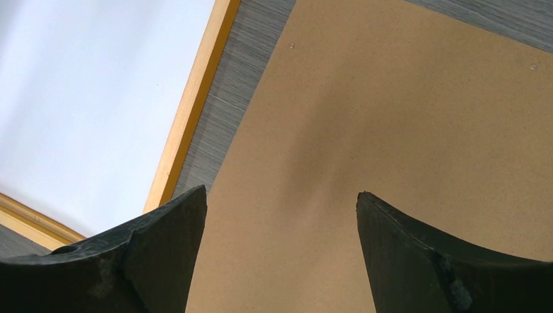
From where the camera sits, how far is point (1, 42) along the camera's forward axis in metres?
0.37

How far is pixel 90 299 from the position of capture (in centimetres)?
6.3

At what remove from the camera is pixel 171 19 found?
1.048 ft

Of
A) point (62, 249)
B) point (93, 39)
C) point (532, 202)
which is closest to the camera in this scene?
point (62, 249)

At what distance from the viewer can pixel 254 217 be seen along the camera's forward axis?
30.0cm

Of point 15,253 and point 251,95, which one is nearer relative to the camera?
point 251,95

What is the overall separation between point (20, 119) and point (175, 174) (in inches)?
8.52

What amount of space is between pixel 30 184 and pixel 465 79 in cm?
47.6

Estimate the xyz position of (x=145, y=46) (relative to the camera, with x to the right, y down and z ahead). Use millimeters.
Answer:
(-138, -117, 327)

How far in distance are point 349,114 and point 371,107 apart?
2.1 cm

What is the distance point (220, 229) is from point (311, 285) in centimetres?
10.5

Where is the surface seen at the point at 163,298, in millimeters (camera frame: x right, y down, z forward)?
(-37, 47, 101)

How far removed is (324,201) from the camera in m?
0.28

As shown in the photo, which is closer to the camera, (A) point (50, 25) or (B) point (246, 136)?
(B) point (246, 136)

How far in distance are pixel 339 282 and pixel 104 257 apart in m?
0.25

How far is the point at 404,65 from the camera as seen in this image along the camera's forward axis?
26.8 centimetres

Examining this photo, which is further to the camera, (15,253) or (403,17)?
(15,253)

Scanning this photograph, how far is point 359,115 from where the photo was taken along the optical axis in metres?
0.28

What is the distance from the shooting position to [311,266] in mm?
287

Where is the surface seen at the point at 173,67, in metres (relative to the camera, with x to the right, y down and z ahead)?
(-0.106, -0.092, 0.319)

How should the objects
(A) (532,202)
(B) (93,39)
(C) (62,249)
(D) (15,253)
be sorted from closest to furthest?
1. (C) (62,249)
2. (A) (532,202)
3. (B) (93,39)
4. (D) (15,253)

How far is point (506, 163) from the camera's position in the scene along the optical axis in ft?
0.82

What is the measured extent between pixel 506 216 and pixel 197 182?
28.4 cm
